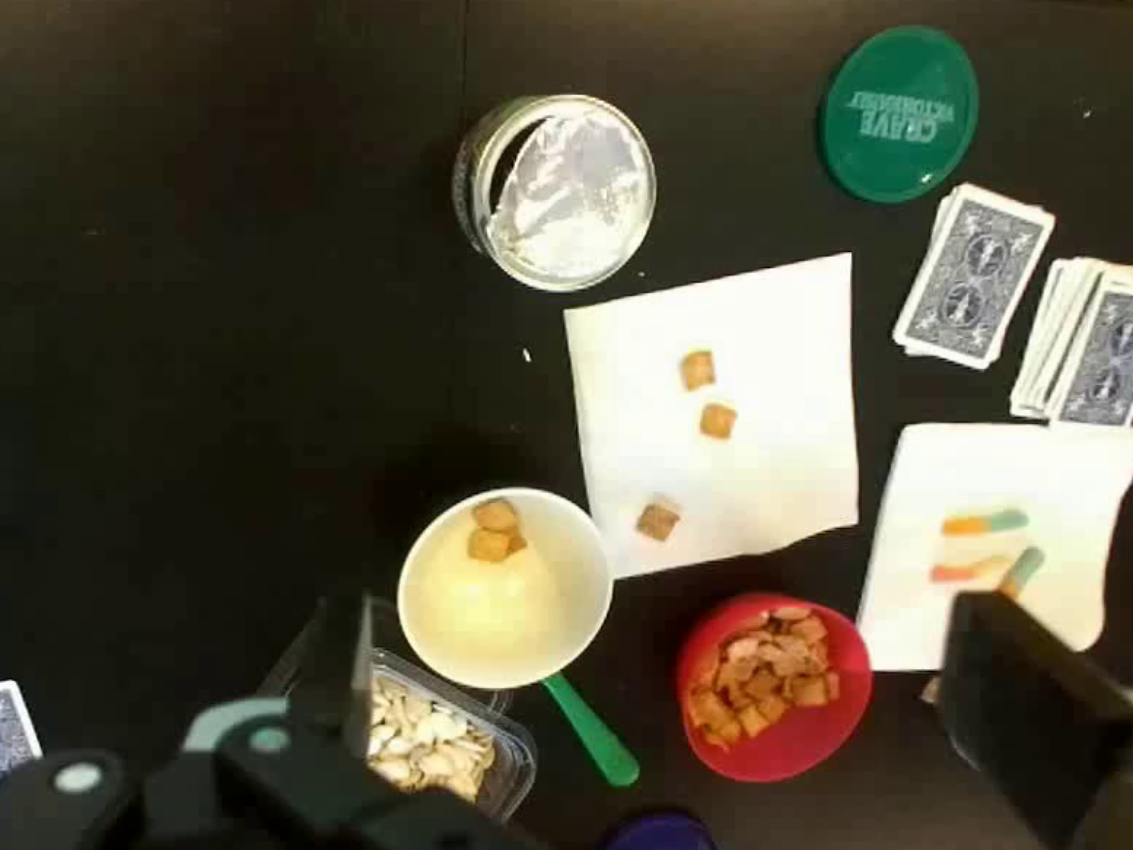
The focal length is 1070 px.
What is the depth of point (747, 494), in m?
0.633
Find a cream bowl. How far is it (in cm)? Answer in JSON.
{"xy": [521, 633], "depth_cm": 60.8}
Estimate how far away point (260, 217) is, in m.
0.533
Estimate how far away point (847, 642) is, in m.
0.646
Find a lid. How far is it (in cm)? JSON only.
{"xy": [900, 114], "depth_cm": 56.6}
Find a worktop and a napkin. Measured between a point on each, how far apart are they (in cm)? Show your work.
Worktop: pixel (180, 417), depth ≈ 56.1 cm
Napkin: pixel (761, 476), depth ≈ 63.1 cm
Difference across the image ≈ 32.6 cm
Depth difference = 63.1 − 56.1 = 7.0 cm
Distance = √(difference across the image² + depth difference²) = √(32.6² + 7.0²) = 33.3 cm
